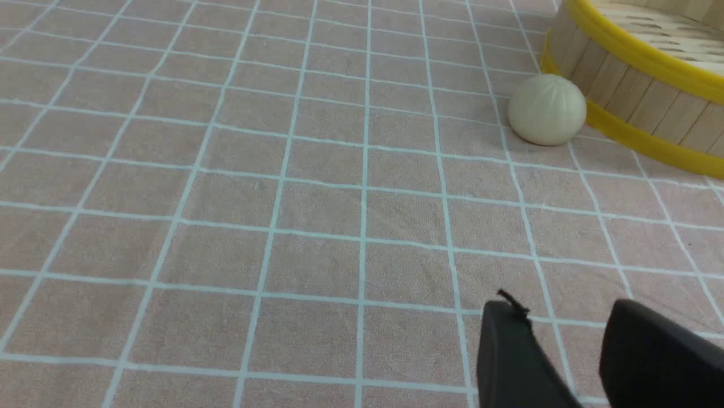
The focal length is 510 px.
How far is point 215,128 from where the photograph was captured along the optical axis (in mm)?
313

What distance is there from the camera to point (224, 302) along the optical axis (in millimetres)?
230

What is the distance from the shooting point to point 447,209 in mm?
293

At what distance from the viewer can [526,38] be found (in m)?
0.463

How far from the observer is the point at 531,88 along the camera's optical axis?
342 millimetres

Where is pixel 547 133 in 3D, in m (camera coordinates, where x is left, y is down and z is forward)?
(-0.123, -0.052, 0.345)

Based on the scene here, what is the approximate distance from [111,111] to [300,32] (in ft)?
0.542

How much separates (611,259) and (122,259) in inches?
9.99

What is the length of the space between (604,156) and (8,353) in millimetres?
353

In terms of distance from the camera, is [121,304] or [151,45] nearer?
[121,304]

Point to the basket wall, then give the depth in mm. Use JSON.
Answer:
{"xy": [633, 85], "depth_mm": 345}

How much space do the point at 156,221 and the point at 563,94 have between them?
25.8cm

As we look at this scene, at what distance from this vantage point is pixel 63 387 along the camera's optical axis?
195mm

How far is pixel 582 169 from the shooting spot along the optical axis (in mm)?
339

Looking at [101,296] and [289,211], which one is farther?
[289,211]

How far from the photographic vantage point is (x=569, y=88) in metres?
0.336

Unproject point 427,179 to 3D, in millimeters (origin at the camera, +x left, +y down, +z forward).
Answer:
(-38, -19, 309)

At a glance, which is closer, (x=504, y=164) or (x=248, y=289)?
(x=248, y=289)
